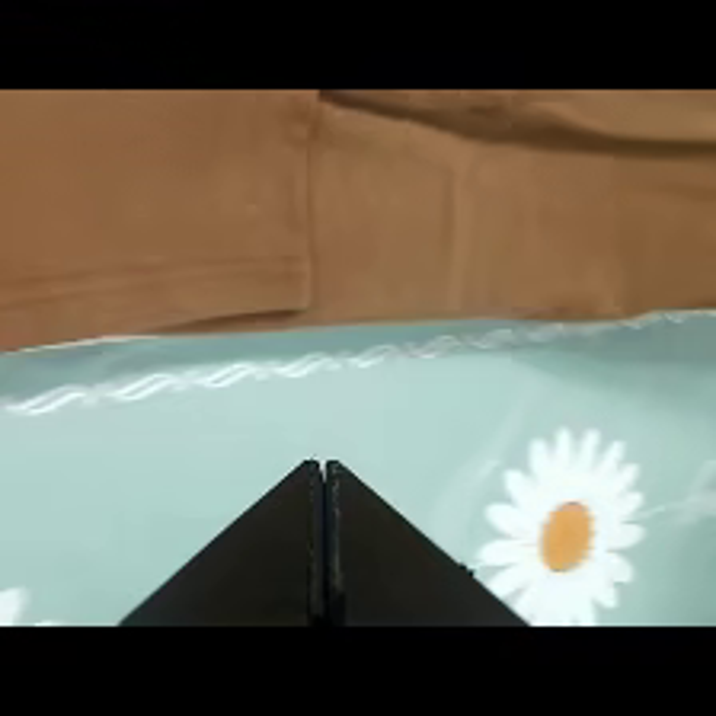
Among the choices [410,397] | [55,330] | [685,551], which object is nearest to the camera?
[55,330]

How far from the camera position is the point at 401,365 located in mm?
362

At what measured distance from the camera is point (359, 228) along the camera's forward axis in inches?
13.56

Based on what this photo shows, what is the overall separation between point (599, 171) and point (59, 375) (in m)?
0.30

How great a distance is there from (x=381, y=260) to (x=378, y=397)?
0.06m

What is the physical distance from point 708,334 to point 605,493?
121 mm

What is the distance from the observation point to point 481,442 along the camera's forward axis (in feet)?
1.27

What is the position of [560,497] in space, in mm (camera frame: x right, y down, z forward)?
(124, 69, 418)

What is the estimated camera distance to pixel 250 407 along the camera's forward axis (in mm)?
327

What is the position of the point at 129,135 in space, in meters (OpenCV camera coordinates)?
(-0.078, -0.090, 0.293)

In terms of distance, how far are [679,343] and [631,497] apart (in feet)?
0.31

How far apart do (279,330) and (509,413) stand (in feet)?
0.45

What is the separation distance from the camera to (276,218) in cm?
32.4

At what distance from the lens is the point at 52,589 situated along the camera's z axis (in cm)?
29.2

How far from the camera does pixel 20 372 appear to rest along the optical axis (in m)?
0.28

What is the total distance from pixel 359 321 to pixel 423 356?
4.0 cm

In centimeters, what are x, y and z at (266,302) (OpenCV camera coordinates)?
(-2.8, -2.9, 32.5)

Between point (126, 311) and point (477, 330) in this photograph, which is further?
point (477, 330)

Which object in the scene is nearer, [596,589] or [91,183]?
[91,183]

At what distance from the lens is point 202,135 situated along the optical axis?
0.31 meters

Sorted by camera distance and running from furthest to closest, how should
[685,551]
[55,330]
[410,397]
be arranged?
[685,551] > [410,397] > [55,330]

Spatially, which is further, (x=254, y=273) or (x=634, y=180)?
(x=634, y=180)

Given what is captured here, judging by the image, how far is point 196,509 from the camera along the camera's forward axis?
318 mm
